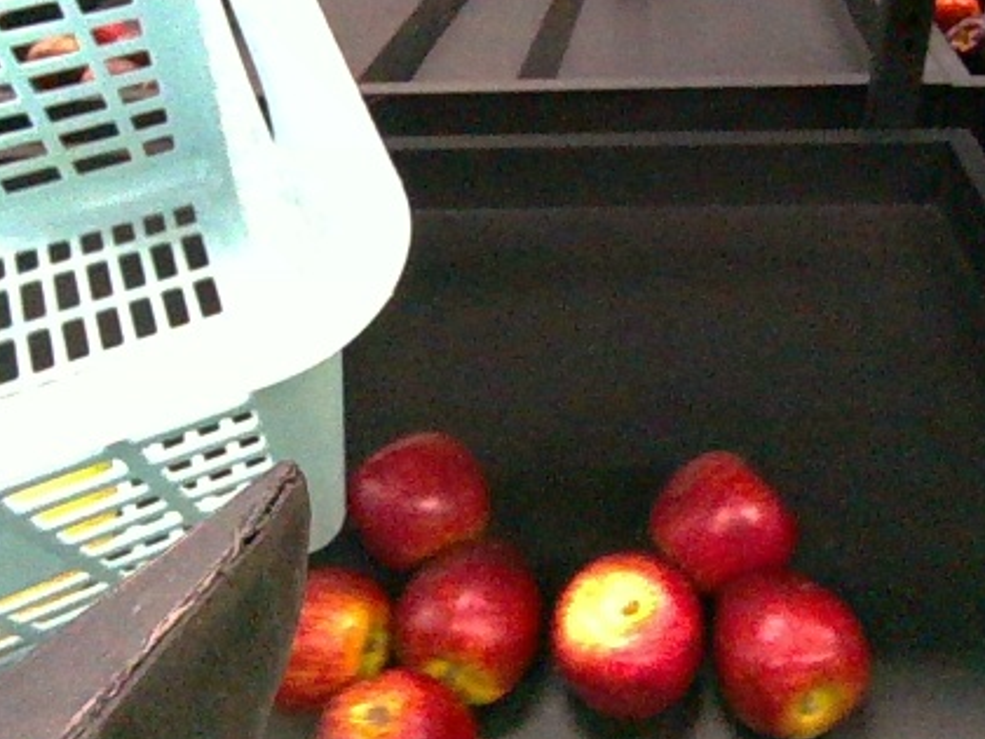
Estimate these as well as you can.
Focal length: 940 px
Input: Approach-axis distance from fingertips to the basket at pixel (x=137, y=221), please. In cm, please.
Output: approximately 30.2 cm
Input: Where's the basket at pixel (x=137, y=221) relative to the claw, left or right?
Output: left
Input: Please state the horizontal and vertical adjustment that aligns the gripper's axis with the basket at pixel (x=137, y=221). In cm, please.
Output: left by 22.4 cm, then down by 11.2 cm
